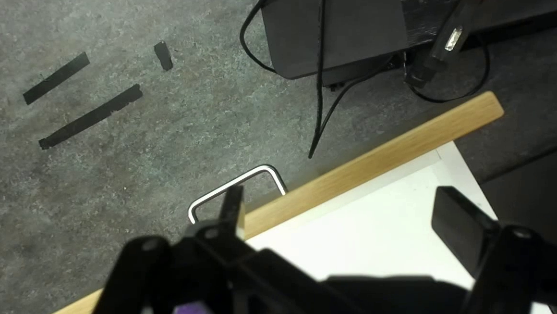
camera range to the metal handle at x=215, y=193 = 36.8 centimetres
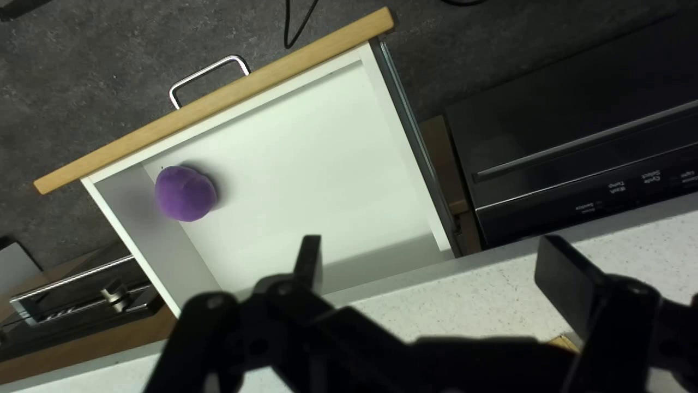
camera range to the point at x=493, y=318 = 39.1 centimetres
